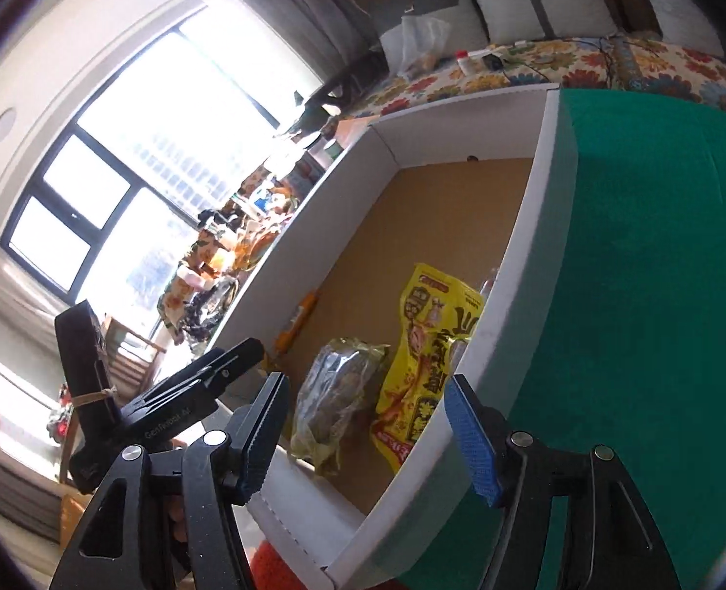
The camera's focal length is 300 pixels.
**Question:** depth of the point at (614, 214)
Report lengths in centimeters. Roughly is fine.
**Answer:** roughly 21 cm

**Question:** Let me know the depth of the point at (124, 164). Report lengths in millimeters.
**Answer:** roughly 1916 mm

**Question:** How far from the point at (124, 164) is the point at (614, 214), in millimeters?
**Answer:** roughly 3191 mm

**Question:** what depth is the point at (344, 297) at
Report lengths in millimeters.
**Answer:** roughly 397 mm

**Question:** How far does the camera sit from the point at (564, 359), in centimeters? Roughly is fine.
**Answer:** roughly 19 cm

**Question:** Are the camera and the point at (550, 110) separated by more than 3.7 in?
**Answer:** yes

